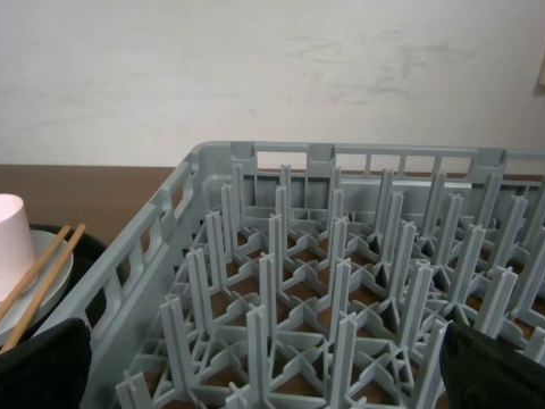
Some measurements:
Operator: depth from camera for the point at (461, 376)
(Unit: inches)
Robot: About 3.4 in.
Operator: What's the distance to the point at (59, 144) from the camera position (inches)?
Robot: 25.6 in, roughly.
Operator: The point at (55, 217) is how far from the camera (inches)?
Robot: Roughly 19.6 in from the viewpoint.
Operator: am i right that the point at (510, 247) is further from camera than the point at (206, 347)
Yes or no?
Robot: yes
Operator: I want to know how far the point at (513, 263) is from the camera. (Unit: inches)
Robot: Close to 15.3 in.
Operator: Find the distance between the point at (377, 244) and the camera. (Unit: inches)
Robot: The camera is 16.1 in from the point at (377, 244).
